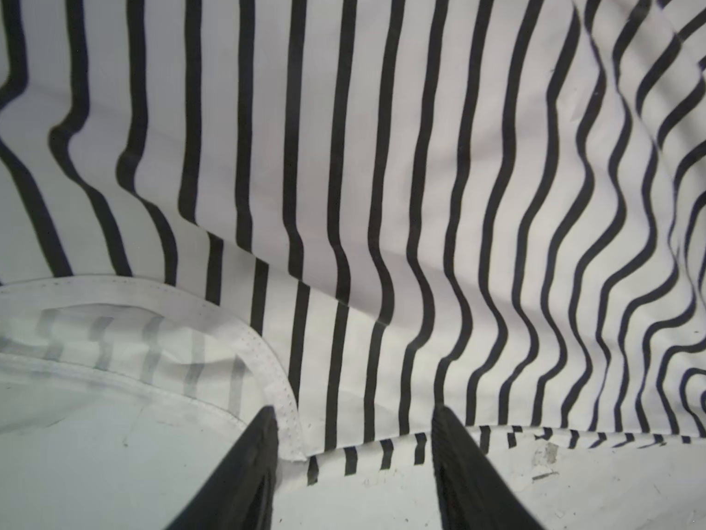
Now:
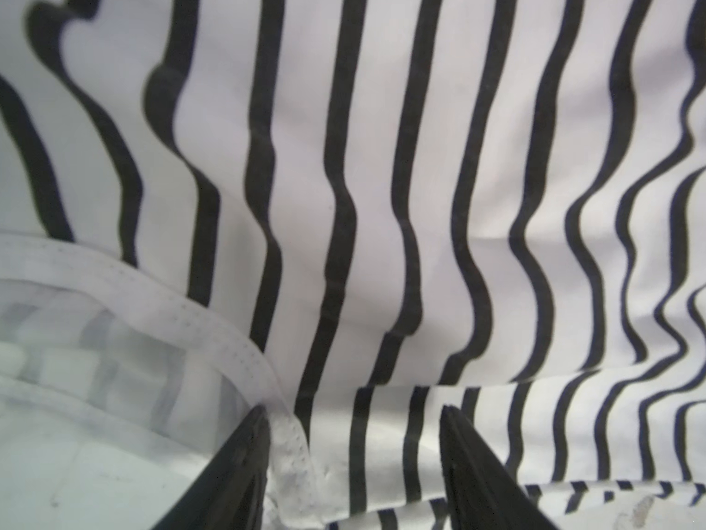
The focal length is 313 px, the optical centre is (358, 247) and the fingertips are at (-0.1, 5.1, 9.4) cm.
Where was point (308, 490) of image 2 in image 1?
[297, 438]
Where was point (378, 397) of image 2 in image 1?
[345, 369]
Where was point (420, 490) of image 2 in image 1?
[374, 434]
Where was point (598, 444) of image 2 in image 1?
[501, 400]
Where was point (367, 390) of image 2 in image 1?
[336, 365]
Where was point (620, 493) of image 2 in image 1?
[516, 434]
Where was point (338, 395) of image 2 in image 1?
[318, 368]
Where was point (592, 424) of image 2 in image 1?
[500, 387]
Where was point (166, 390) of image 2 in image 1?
[194, 365]
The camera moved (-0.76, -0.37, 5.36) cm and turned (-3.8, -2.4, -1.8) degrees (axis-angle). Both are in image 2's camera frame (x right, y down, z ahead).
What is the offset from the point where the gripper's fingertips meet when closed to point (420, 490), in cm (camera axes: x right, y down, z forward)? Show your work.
In image 1: (374, 434)
Lens distortion: small
Without the rotation = (374, 434) rotated by (3.8, 2.4, 1.8) degrees = (381, 408)
Shift in y = 408 − 490 = -82 px
Pixels from centre = 408 − 247 = 161 px
Depth = (focal length × move down − pixels from centre × move ahead) / shift = (313 × (-0.37) − 161 × 5.36) / (-82) = (-115.81 − 862.96) / (-82) = -978.77 / (-82) = 11.9 cm
Right of the camera ≈ 2.4 cm
Down from the camera ≈ 8.7 cm
From the fingertips = (right, down, depth) − fingertips = (2.4, 8.7, 11.9) − (-0.1, 5.1, 9.4) = (2.5, 3.6, 2.5) cm
Between the fingers? no
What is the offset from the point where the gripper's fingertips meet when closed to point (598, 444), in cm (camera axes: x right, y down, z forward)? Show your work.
In image 1: (501, 400)
Lens distortion: small
Without the rotation = (501, 400) rotated by (3.8, 2.4, 1.8) degrees = (508, 382)
Shift in x = 508 − 598 = -90 px
Pixels from centre = 508 − 358 = 150 px
Depth = (focal length × move right − pixels from centre × move ahead) / shift = (313 × (-0.76) − 150 × 5.36) / (-90) = (-237.88 − 804) / (-90) = -1041.88 / (-90) = 11.6 cm
Right of the camera ≈ 9.0 cm
Down from the camera ≈ 6.8 cm
From the fingertips = (right, down, depth) − fingertips = (9.0, 6.8, 11.6) − (-0.1, 5.1, 9.4) = (9.1, 1.7, 2.2) cm
Between the fingers? no
